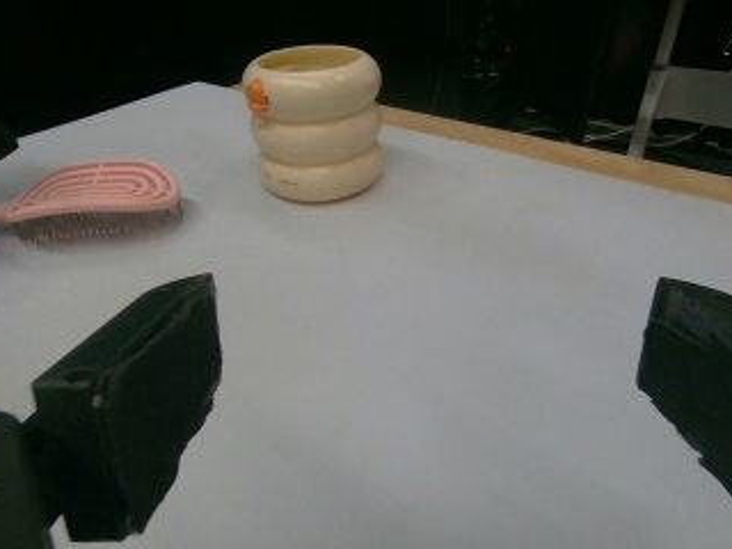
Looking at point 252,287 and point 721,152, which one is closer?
point 252,287

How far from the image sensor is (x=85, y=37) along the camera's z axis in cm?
115.9

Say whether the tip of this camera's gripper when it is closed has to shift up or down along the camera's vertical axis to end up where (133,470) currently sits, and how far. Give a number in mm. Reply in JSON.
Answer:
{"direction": "down", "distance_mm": 19}

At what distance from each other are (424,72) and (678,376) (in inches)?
64.84

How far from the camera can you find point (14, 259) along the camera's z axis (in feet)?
1.158

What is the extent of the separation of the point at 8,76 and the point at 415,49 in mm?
1075

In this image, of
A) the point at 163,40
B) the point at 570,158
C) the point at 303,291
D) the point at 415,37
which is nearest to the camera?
the point at 303,291

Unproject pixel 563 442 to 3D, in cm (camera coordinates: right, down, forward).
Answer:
(8.6, 7.3, 21.2)

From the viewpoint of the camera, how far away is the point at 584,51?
5.460ft

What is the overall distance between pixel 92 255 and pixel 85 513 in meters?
0.329

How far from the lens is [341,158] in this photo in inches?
14.60

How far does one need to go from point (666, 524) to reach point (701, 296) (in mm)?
152

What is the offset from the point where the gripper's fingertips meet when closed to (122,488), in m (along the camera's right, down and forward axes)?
(-0.042, 0.020, -0.050)

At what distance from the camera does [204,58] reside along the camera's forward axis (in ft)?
4.630

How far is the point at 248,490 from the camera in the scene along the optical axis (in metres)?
0.204

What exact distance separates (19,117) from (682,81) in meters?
1.769

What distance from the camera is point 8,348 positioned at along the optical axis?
0.280 metres

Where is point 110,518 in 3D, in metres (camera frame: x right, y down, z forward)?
(-0.032, 0.031, 0.064)

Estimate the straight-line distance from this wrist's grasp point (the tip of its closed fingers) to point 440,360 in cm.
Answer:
15.0

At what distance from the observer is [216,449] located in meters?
0.221

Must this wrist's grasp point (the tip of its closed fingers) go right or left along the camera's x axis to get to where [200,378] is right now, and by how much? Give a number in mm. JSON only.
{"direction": "left", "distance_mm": 39}

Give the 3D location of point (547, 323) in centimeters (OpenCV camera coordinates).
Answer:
(10.0, 2.7, 27.1)

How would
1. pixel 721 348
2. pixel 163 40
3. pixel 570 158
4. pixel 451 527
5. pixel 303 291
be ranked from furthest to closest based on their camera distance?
pixel 163 40 > pixel 570 158 > pixel 303 291 > pixel 451 527 > pixel 721 348

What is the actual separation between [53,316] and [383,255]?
204mm

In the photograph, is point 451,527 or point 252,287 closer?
point 451,527

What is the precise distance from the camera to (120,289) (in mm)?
317

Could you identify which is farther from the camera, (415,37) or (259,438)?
(415,37)
